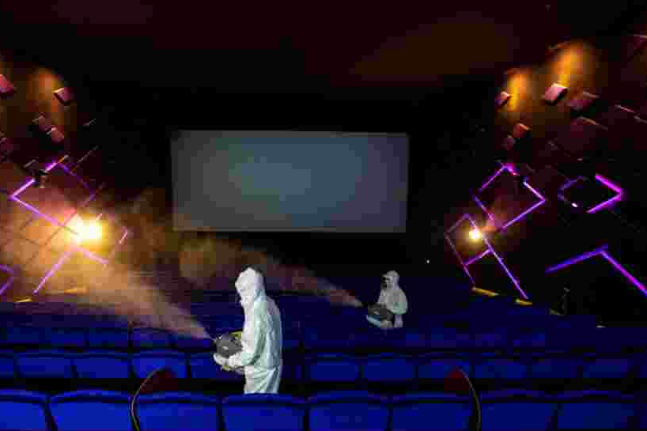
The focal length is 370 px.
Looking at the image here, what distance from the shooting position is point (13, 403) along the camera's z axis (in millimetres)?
2341

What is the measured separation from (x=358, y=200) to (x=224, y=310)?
6.51 m

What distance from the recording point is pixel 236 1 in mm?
4713

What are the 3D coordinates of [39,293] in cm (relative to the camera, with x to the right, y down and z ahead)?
(-553, 153, 693)

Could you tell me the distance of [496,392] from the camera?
105 inches

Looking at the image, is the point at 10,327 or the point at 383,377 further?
the point at 10,327

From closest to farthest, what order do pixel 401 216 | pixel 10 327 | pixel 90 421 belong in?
pixel 90 421
pixel 10 327
pixel 401 216

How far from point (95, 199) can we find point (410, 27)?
304 inches

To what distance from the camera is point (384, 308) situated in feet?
16.7

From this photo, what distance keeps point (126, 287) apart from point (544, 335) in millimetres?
7414

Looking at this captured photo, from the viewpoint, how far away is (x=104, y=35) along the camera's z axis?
5.81 metres

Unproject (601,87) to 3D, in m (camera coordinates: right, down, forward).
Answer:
(4.19, -1.92, 5.95)

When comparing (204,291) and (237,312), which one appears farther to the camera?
(204,291)

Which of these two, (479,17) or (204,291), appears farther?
(204,291)

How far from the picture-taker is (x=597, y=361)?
142 inches

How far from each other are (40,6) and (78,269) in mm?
5505

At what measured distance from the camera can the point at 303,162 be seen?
1105 centimetres

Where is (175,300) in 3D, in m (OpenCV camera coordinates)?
(-2.81, 1.61, 6.86)

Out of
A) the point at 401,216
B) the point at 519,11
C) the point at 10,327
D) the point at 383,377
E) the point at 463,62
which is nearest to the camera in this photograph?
the point at 383,377

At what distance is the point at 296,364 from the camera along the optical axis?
11.8 feet

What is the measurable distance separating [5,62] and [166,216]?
212 inches

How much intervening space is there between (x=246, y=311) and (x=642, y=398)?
2964 mm

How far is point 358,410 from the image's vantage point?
249 cm
